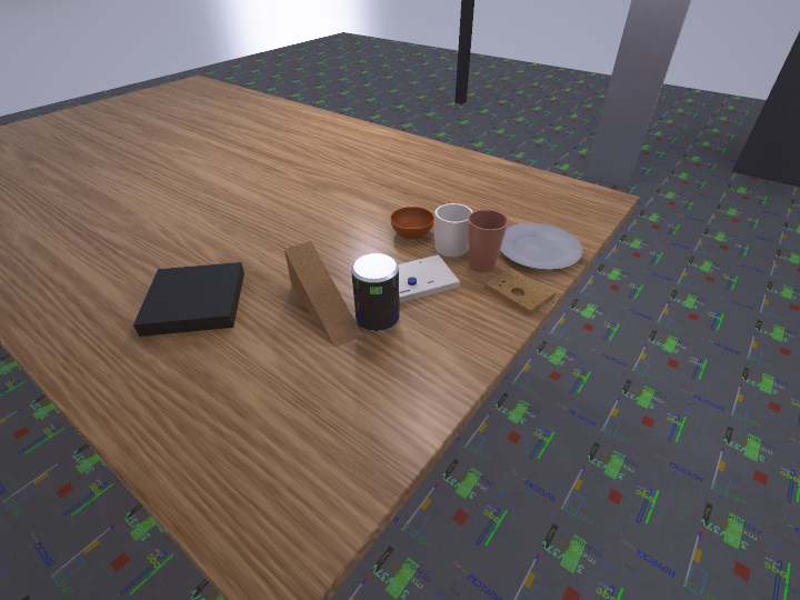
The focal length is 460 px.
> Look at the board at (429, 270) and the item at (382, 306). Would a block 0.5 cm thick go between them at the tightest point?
Yep.
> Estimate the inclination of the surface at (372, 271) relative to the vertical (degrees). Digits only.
90
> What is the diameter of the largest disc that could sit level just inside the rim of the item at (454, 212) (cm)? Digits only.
6.7
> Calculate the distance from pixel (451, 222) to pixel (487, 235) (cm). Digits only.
8.4
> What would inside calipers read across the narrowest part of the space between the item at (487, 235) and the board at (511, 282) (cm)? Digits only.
2.5
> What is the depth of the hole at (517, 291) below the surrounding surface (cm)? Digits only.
0.9
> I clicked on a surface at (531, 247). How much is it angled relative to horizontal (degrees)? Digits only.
0
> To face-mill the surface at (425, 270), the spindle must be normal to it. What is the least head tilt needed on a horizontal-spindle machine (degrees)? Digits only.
90
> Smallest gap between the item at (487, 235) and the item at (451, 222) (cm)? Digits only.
1.1
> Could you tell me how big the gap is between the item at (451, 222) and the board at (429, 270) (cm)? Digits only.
1.9
